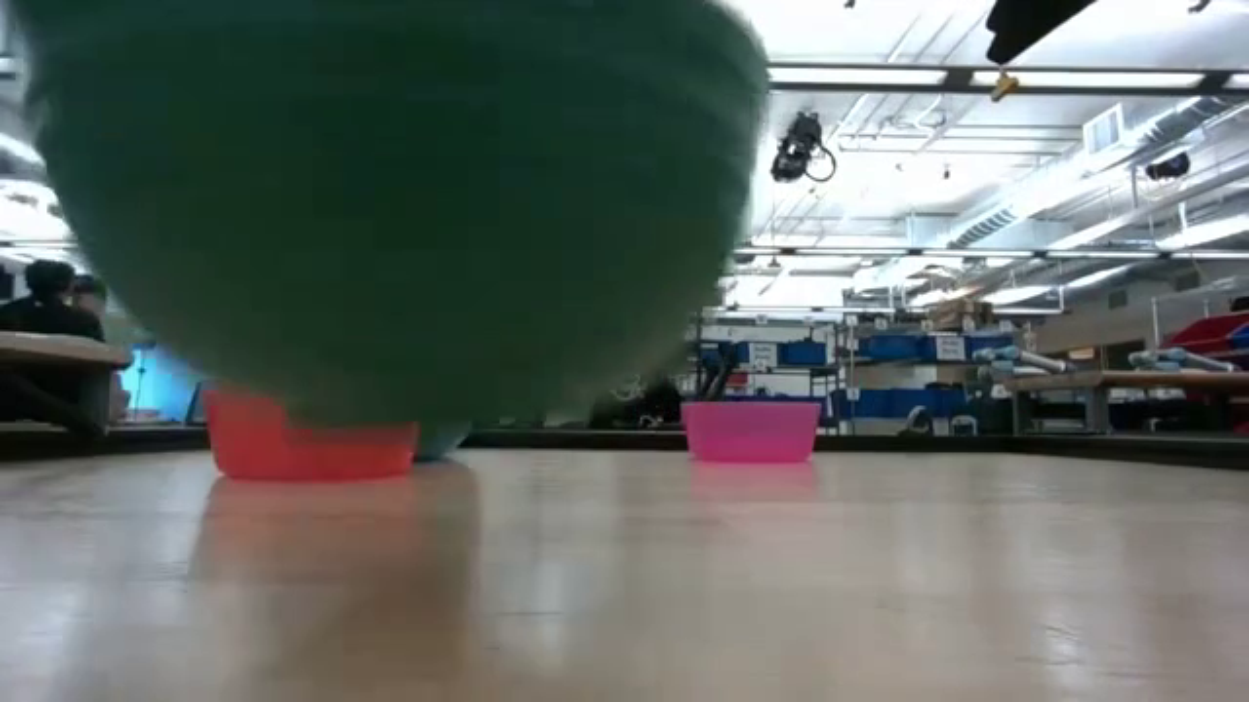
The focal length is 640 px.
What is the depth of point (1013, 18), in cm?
29.7
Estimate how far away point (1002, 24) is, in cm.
30.0
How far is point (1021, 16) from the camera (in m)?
0.29
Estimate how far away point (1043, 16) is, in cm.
32.6
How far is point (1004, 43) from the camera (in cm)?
33.4
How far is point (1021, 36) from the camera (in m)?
0.33
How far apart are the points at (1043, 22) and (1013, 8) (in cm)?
4.6
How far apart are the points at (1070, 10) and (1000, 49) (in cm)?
3.4
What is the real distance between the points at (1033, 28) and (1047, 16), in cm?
0.8
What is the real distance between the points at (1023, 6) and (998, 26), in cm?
1.2
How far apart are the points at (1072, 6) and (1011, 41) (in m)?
0.03
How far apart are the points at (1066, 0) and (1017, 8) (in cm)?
5.3
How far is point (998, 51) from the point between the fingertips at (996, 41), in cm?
1.8
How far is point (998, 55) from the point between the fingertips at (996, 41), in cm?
1.8
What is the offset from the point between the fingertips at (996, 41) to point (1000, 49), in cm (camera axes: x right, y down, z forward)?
1.0, -0.3, 1.4
